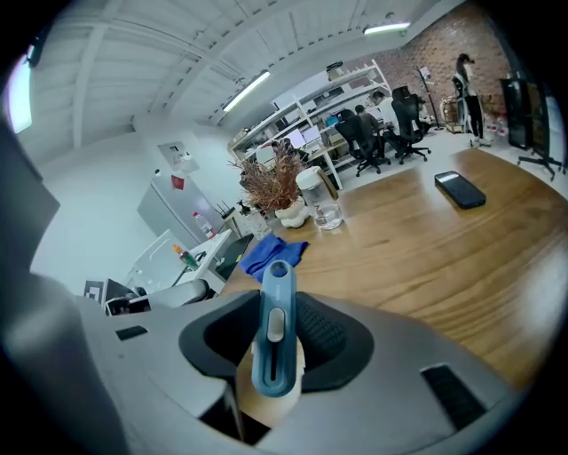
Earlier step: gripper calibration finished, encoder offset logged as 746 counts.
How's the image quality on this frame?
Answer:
It's a wide fisheye view with dark corners, bright enough but a bit soft in the background.
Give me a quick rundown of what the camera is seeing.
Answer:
The gripper is holding a blue tool with a grey slider, over a wooden table with a phone, a blue cloth, a clear container and a dried plant in a white pot. Behind it is a workspace with shelves, office chairs and a few people. There's a brick wall on the right and a white ceiling with strip lights.
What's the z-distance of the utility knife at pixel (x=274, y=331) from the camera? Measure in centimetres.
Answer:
8.9 centimeters.
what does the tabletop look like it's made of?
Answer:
Wood, or a wood-look finish
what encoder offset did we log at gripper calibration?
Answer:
The logged encoder offset was 746 counts.
